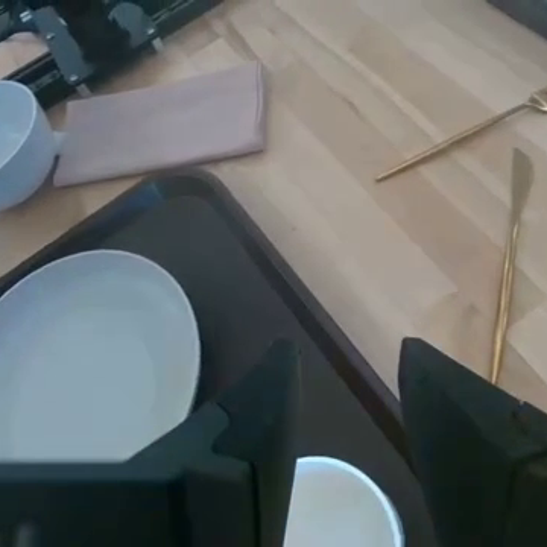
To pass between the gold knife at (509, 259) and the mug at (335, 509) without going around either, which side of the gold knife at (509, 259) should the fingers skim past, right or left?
left
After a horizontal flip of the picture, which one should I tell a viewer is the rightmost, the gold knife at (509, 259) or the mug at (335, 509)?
the mug
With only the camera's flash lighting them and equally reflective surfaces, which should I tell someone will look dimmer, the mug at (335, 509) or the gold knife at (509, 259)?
the gold knife
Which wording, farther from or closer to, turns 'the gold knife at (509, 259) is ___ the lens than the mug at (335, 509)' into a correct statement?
farther from
